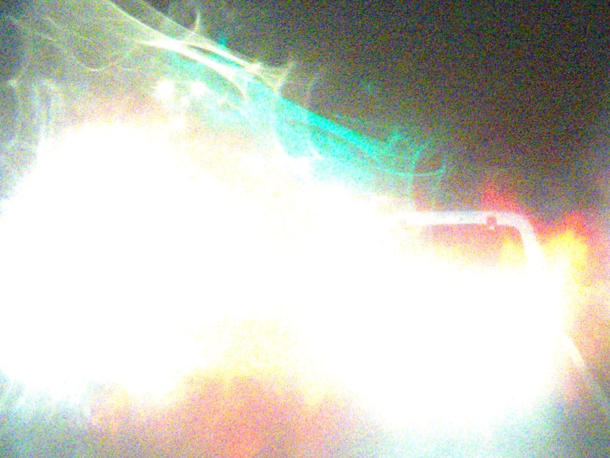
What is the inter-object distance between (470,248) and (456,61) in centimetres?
143

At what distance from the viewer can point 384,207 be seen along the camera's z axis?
16341 mm

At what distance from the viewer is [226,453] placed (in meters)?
16.2

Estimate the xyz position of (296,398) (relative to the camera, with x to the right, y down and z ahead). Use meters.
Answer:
(-0.07, 1.30, 16.27)

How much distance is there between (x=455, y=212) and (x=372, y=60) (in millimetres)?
1329

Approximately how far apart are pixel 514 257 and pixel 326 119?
70.5 inches

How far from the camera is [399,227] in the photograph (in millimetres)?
16411

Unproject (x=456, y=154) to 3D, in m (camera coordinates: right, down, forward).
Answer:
(1.17, -0.57, 16.39)

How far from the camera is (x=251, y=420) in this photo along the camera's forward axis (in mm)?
16357

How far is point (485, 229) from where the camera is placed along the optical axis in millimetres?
16342

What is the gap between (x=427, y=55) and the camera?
53.6 ft

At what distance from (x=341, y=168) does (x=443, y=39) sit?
124 centimetres

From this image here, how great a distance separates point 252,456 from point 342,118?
267 centimetres

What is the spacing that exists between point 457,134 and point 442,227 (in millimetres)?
736

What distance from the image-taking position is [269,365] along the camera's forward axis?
16.3 meters

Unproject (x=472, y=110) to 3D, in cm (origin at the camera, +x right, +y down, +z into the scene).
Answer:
(128, -90, 1626)

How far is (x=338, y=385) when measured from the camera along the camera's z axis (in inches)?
645

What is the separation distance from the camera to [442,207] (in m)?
16.4
